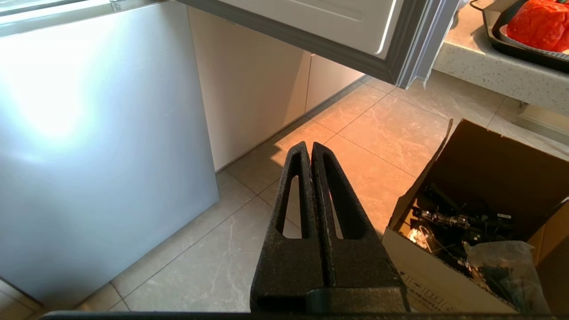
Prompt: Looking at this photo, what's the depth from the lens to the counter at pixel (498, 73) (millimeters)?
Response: That's 383 mm.

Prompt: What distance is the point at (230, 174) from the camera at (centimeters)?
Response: 126.8 cm or so.

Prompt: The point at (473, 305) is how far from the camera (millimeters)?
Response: About 655 mm.

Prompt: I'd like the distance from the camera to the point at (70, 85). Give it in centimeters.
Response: I'd say 56.2 cm.

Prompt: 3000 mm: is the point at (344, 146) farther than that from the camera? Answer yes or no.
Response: no

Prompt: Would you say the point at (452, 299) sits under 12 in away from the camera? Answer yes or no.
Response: no

